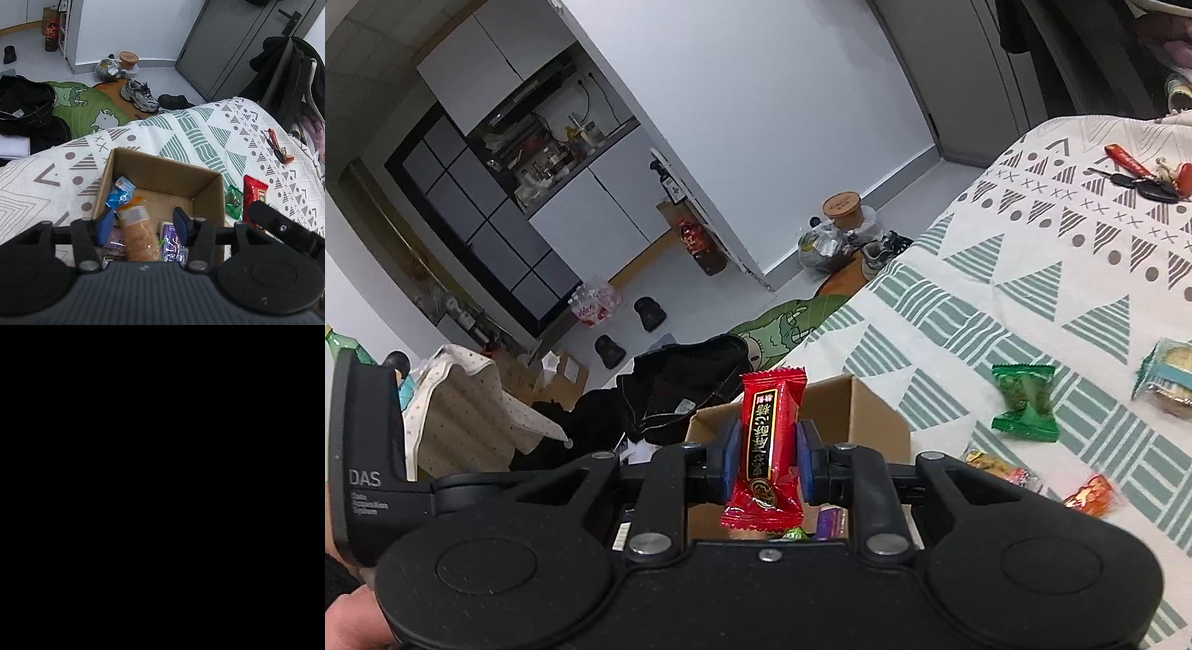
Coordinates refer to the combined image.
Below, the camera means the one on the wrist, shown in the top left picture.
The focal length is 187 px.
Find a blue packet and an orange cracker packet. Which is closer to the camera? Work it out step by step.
Blue packet: at (119, 195), depth ≈ 26.3 cm
Orange cracker packet: at (140, 231), depth ≈ 22.4 cm
Compare the depths: 22.4 < 26.3
Closer to the camera: orange cracker packet
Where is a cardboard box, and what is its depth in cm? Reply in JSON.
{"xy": [163, 170], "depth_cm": 25.6}
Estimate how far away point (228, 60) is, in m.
1.098
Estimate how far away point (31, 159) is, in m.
0.279
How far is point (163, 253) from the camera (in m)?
0.237
